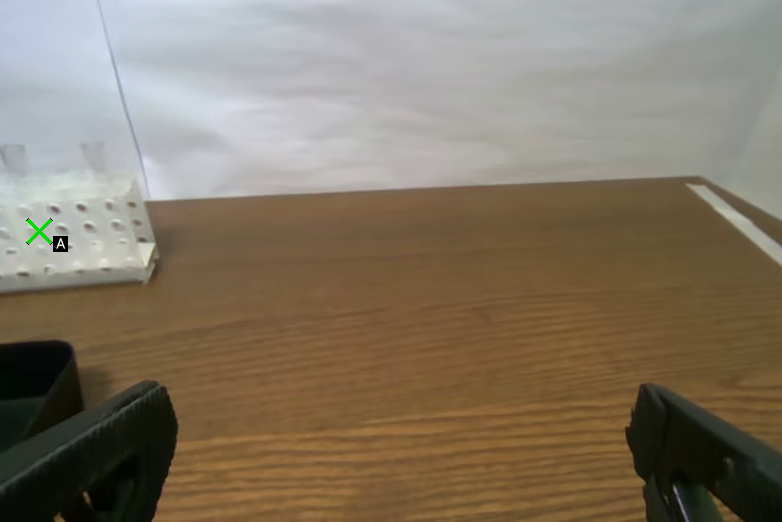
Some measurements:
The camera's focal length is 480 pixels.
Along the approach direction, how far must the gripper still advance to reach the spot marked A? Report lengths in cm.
29.0 centimeters

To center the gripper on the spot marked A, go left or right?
left

